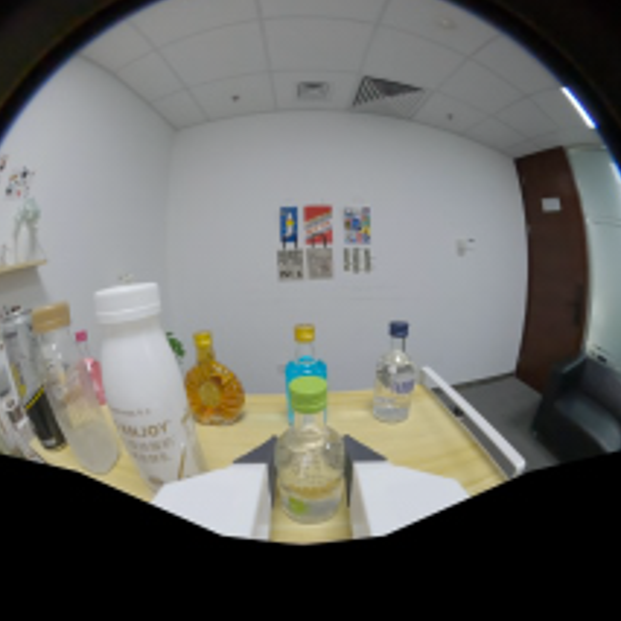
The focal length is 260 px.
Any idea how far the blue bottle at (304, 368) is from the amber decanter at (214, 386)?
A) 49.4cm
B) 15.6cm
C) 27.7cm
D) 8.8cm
D)

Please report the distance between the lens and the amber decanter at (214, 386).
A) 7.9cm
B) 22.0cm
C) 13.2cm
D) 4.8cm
B)

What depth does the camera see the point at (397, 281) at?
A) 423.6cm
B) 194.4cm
B)

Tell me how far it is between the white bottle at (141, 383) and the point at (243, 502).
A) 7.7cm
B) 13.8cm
A)

